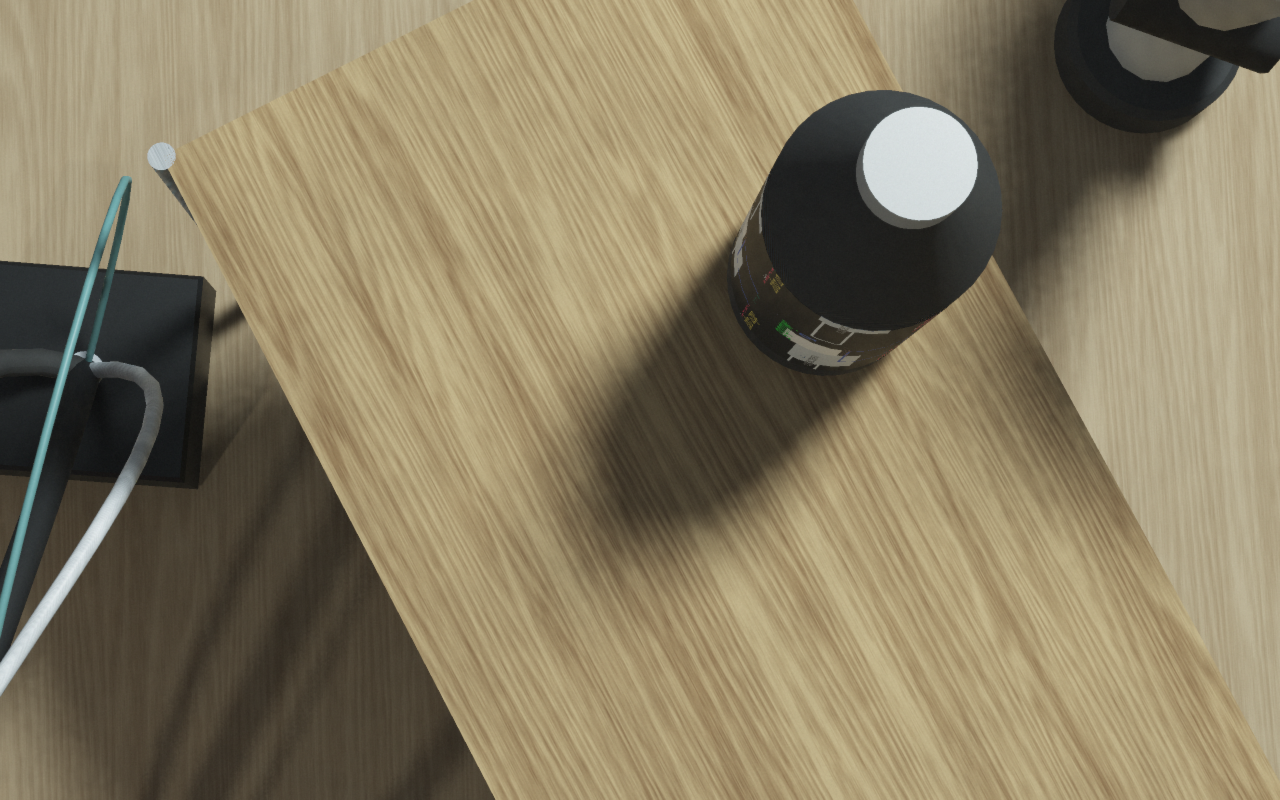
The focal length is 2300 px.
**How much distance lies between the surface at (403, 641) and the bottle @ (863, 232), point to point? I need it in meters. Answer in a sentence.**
The Euclidean distance from the surface at (403, 641) to the bottle @ (863, 232) measures 0.508 m.

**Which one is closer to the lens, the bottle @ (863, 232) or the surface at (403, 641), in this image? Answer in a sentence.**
Comparing the bottle @ (863, 232) with the surface at (403, 641), the nearer to the camera is the bottle @ (863, 232).

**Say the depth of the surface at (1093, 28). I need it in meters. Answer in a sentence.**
The camera is separated from the surface at (1093, 28) by 1.087 m.

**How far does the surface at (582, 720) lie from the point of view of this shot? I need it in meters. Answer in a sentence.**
The camera depth at the surface at (582, 720) is 0.766 m.

